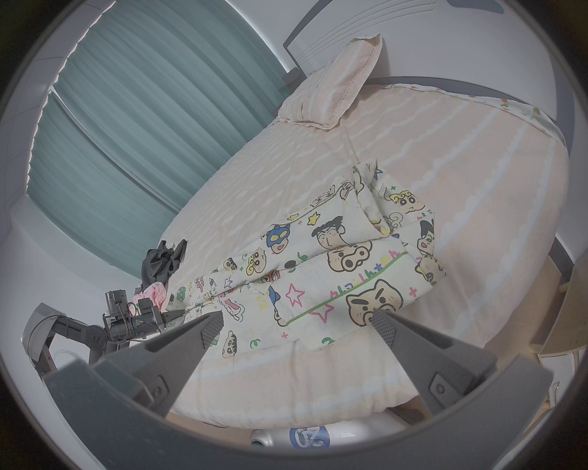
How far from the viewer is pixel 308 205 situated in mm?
288

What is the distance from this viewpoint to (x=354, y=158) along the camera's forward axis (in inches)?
11.16

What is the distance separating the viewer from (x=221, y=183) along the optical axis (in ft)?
2.636

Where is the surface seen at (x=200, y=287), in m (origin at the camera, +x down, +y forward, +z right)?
(0.122, 0.329, -0.218)

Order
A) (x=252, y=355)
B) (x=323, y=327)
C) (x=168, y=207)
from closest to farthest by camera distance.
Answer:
(x=323, y=327) < (x=252, y=355) < (x=168, y=207)

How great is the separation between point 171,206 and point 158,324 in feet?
5.375

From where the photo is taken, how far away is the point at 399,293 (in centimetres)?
12.1

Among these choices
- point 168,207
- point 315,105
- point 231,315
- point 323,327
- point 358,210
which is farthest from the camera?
point 168,207

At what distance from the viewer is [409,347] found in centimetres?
5.4

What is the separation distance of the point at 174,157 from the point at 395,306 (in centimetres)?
181.1

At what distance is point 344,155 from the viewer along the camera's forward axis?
0.308m

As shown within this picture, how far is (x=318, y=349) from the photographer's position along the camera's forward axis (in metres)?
0.153

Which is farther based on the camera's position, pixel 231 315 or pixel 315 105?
pixel 315 105

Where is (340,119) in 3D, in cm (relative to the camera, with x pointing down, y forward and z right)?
(-36.1, 41.7, 14.5)

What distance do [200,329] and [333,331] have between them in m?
0.123

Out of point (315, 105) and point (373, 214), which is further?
point (315, 105)

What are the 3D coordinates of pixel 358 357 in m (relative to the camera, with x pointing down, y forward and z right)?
(0.123, 0.129, 0.065)

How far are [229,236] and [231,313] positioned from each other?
0.214 metres

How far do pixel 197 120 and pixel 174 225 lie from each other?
94.4 cm

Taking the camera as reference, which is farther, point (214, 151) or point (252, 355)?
point (214, 151)

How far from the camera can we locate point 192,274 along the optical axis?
0.424 m

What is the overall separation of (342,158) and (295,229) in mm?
197

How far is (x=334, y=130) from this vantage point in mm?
400
